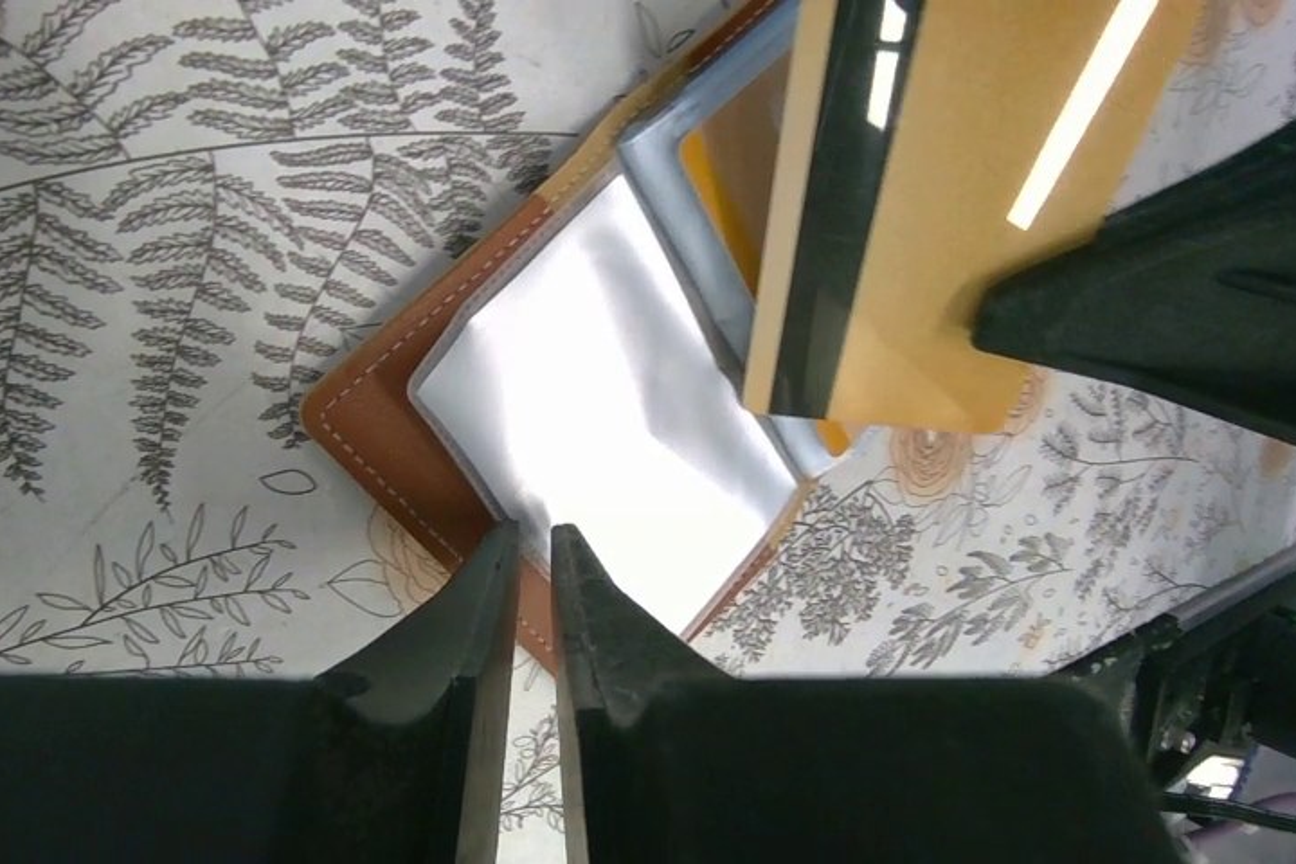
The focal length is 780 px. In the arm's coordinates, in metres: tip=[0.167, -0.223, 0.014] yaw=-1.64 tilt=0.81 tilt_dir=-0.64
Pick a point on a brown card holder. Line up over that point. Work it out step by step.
Brown card holder: at (366, 423)
Going straight down, the gripper lands at: (520, 527)
Gap right in the picture ≈ -0.030 m
Gap up in the picture ≈ 0.024 m
Picture right, in the arm's axes = (cos(yaw), sin(yaw)) = (cos(-1.64), sin(-1.64)) = (-0.069, -0.998)
Picture up, in the arm's axes = (-sin(yaw), cos(yaw)) = (0.998, -0.069)
Move = gap right × picture right + gap up × picture up = -0.030 × (-0.069, -0.998) + 0.024 × (0.998, -0.069) = (0.026, 0.028) m
New position = tip + move = (0.167, -0.223) + (0.026, 0.028) = (0.193, -0.195) m
Length of the move = √(0.026² + 0.028²) = 0.038 m
Lined up before moving (within 0.02 m)? 0.038 ≥ 0.02, so no
